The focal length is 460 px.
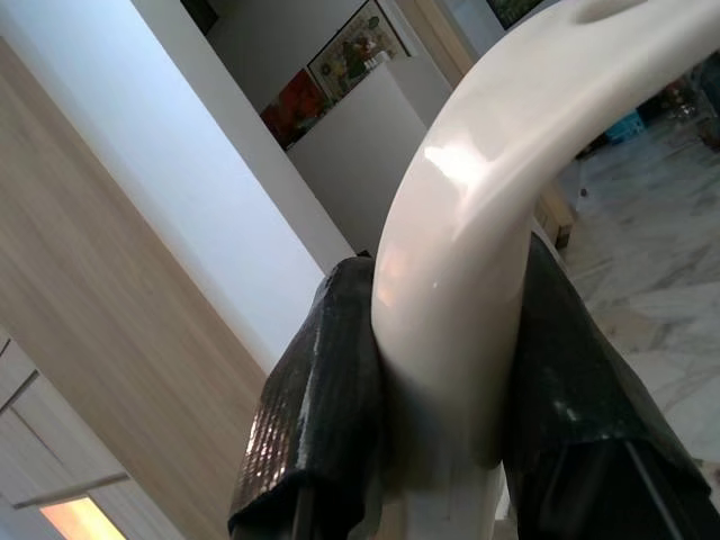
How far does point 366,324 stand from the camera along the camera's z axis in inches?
2.65

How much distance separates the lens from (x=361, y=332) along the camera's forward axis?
6.6 centimetres

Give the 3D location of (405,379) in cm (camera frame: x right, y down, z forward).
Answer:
(0.6, 1.6, 6.3)

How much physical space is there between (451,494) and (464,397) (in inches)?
0.78

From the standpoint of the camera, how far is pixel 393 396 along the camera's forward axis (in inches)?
2.58

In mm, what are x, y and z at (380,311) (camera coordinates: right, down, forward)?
(3, 7, 64)

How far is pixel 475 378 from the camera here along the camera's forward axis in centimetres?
6.2

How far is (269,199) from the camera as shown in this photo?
1006 millimetres

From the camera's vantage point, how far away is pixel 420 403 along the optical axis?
6.4 cm

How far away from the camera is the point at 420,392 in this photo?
63 mm

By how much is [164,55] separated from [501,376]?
110.9 centimetres

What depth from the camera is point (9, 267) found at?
3.054 ft

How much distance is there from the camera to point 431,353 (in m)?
0.060

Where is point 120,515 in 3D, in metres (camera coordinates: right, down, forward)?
(-0.533, 0.560, 1.012)
